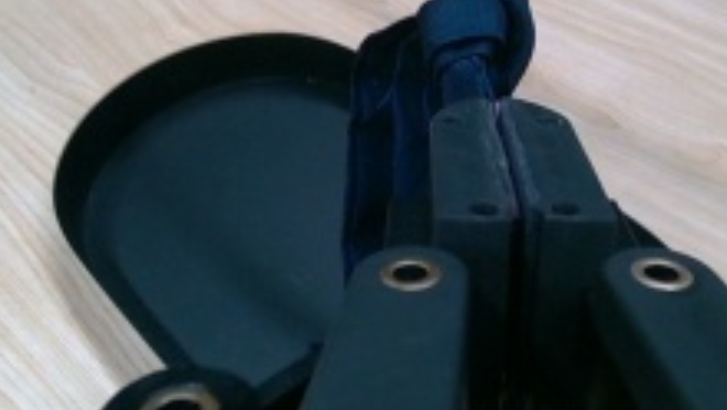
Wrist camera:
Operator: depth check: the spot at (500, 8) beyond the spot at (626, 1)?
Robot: No
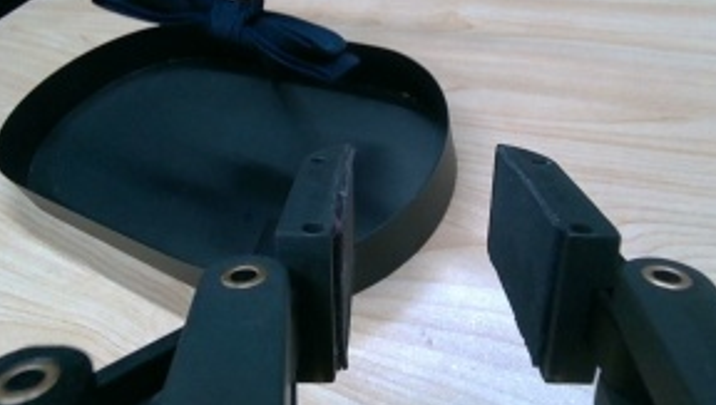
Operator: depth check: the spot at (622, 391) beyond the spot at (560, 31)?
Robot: No
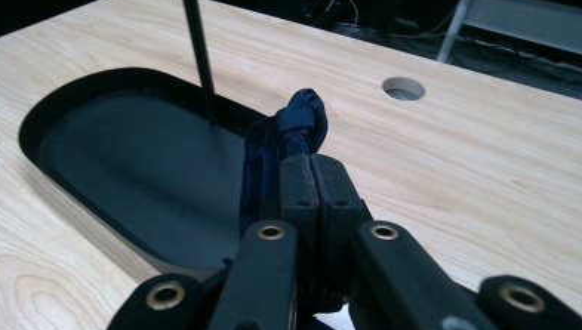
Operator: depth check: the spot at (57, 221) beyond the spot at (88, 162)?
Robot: No
